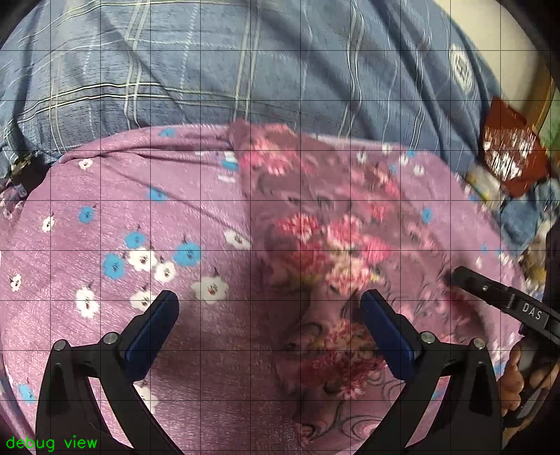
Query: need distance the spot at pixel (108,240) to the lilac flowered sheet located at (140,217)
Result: 3.7 cm
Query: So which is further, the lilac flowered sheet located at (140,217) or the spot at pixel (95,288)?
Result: the lilac flowered sheet located at (140,217)
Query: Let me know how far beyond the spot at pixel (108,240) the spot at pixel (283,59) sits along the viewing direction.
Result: 6.5 cm
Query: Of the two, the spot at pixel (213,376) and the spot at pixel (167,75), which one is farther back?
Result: the spot at pixel (167,75)
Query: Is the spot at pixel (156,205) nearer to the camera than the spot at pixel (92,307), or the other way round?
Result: the spot at pixel (92,307)
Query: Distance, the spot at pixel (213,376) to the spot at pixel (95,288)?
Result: 10.7 cm
